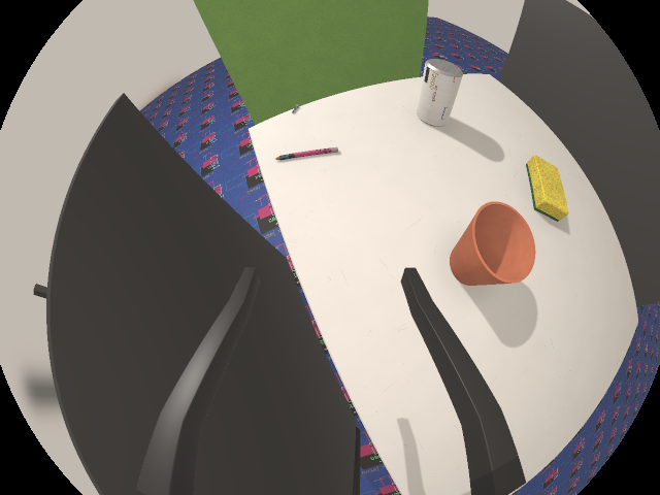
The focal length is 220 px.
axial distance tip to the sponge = 16.1 centimeters
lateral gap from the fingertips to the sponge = right: 37.7 centimeters
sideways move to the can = right: 18.1 centimeters
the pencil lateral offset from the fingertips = left: 3.5 centimeters
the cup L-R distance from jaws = right: 21.4 centimeters
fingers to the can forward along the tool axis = 27.9 centimeters
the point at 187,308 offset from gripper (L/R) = left: 20.0 centimeters
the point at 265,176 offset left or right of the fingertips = left: 10.6 centimeters
